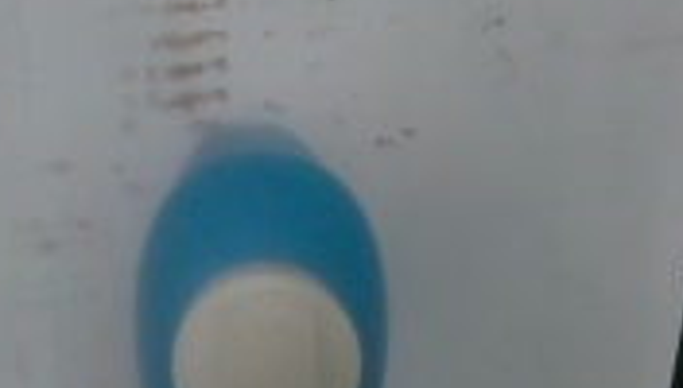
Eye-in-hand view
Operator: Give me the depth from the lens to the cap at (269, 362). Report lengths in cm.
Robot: 14.0
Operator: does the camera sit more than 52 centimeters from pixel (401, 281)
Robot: no
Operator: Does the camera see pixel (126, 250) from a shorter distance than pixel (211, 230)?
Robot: no
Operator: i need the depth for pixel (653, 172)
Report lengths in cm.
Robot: 37.4
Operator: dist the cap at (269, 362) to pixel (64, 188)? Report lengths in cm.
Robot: 20.9
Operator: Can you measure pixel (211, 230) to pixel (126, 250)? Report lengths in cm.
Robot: 17.7
